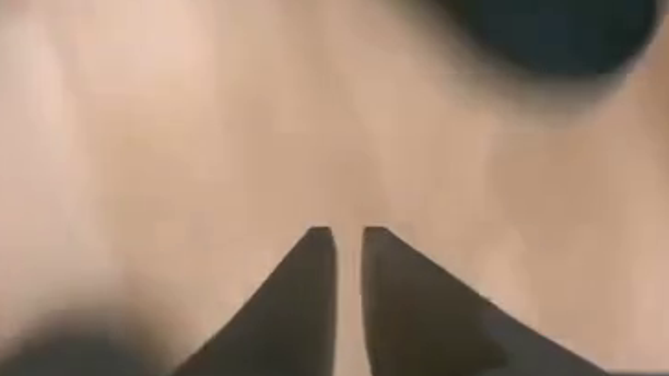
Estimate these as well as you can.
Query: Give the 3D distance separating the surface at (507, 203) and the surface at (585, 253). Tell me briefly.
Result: Somewhere around 3.6 centimetres.
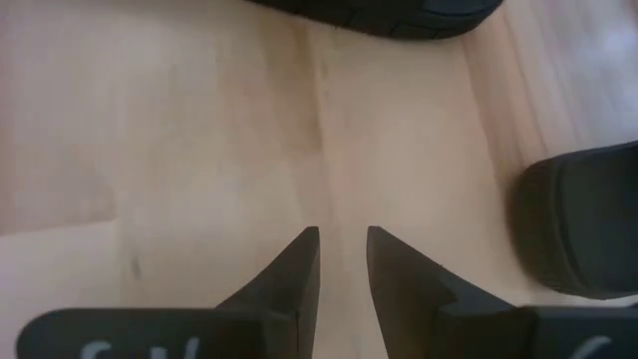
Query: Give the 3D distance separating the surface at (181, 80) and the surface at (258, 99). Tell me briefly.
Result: Somewhere around 3.5 centimetres.
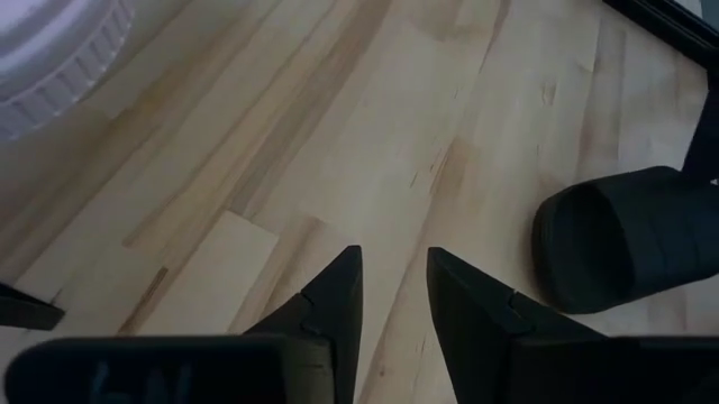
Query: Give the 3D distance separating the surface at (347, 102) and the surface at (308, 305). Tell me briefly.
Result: Somewhere around 27.1 centimetres.
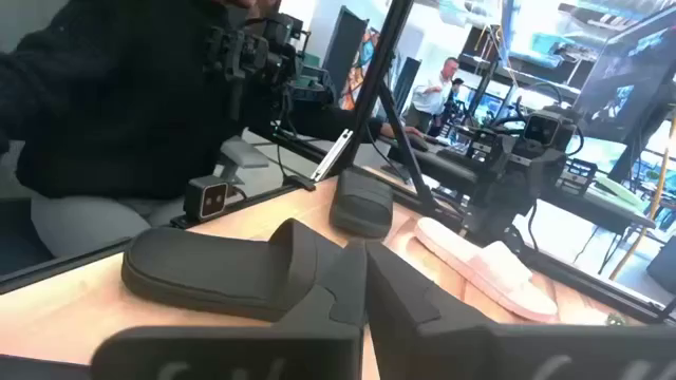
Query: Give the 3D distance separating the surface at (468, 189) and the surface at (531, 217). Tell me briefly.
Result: Somewhere around 33.2 centimetres.
